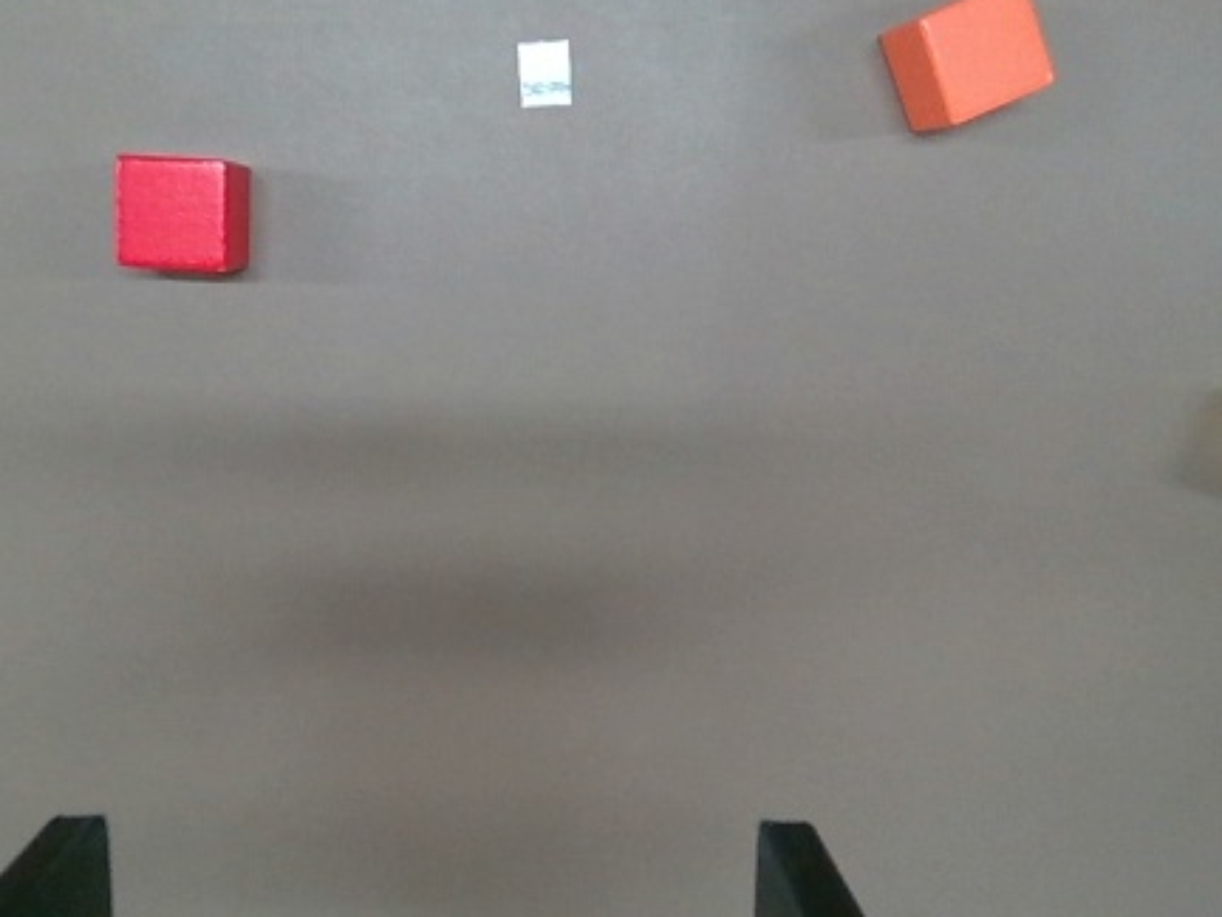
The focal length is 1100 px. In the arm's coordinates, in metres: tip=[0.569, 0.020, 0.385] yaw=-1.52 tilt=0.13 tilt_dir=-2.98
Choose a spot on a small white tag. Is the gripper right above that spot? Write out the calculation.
Small white tag: pixel (544, 72)
Spot straight below the gripper: (473, 381)
Offset right in the picture: about 0.037 m
Offset up in the picture: about 0.148 m
Picture right, in the arm's axes = (cos(yaw), sin(yaw)) = (cos(-1.52), sin(-1.52)) = (0.051, -0.999)
Picture up, in the arm's axes = (-sin(yaw), cos(yaw)) = (0.999, 0.051)
Move = offset right * picture right + offset up * picture up = 0.037 * (0.051, -0.999) + 0.148 * (0.999, 0.051) = (0.150, -0.029) m
New position = tip + move = (0.569, 0.020) + (0.150, -0.029) = (0.719, -0.009) m
Length of the move = sqrt(0.150^2 + (-0.029)^2) = 0.153 m
Lined up (within 0.02 m)? 0.153 >= 0.02, so no
